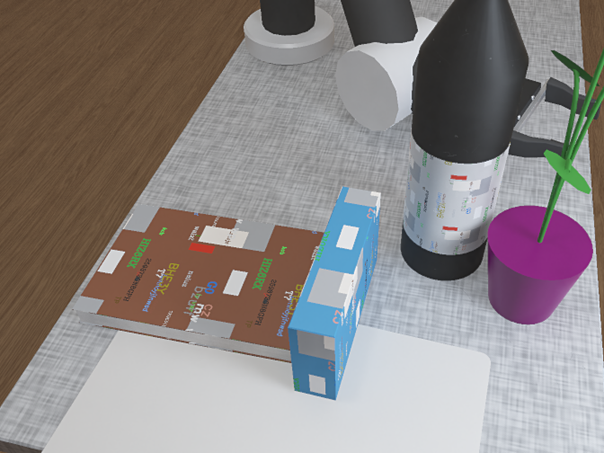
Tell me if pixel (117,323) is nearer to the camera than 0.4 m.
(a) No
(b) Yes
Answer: (a)
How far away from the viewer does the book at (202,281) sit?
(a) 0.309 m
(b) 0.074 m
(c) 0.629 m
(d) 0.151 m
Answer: (c)
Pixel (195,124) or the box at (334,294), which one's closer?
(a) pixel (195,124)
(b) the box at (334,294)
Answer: (b)
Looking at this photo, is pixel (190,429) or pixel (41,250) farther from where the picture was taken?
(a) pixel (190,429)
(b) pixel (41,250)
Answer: (b)
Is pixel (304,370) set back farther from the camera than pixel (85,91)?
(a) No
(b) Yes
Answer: (a)
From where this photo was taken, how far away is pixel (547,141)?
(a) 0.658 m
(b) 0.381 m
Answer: (a)
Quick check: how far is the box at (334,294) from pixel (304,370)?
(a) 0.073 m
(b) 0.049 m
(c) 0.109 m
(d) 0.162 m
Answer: (a)
